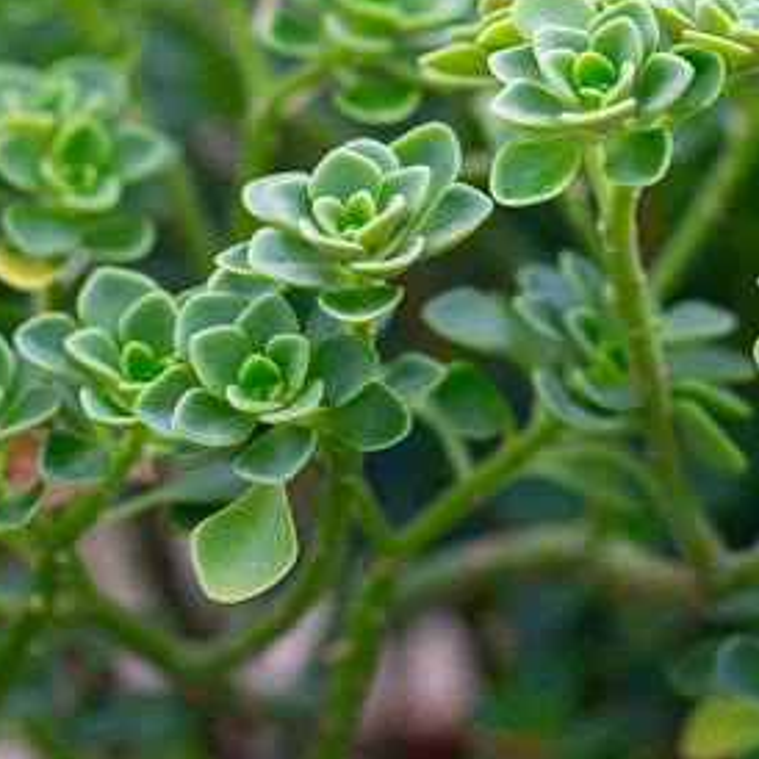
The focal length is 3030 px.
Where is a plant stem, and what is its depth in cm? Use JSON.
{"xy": [655, 380], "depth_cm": 54.7}
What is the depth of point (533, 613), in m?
0.750
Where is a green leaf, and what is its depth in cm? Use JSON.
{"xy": [245, 547], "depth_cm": 51.6}
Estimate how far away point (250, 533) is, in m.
0.517
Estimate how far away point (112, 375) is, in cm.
51.7
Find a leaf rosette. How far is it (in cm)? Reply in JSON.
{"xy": [599, 358], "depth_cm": 55.9}
